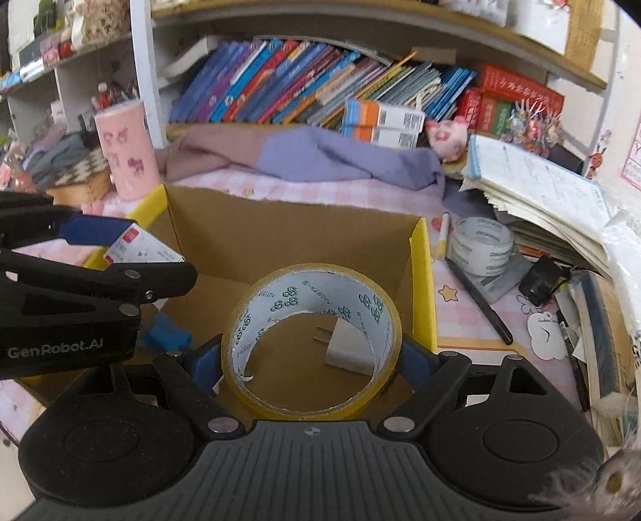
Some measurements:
Q: the depth at the cardboard box seen at x=288, y=244?
A: About 10.7 inches
Q: Camera distance of the spot at x=548, y=219?
A: About 11.4 inches
Q: Compare the spot at x=487, y=178 with the spot at x=291, y=400: which one is closer to the camera?
A: The spot at x=291, y=400
Q: Estimate depth: the spot at x=307, y=114.
A: About 22.9 inches
Q: please estimate depth for the spot at x=273, y=243
A: About 10.8 inches
Q: How far off is the spot at x=53, y=234 from whoever took this picture?
A: About 4.7 inches
